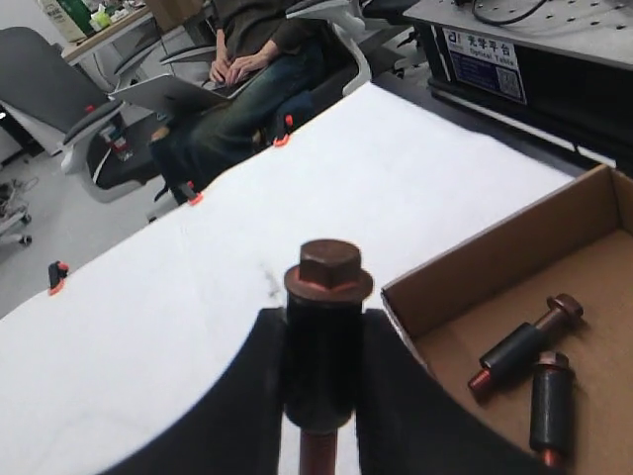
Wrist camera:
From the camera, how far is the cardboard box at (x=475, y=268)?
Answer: 11.6 in
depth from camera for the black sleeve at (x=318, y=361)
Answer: 4.1 in
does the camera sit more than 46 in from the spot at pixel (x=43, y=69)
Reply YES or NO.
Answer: YES
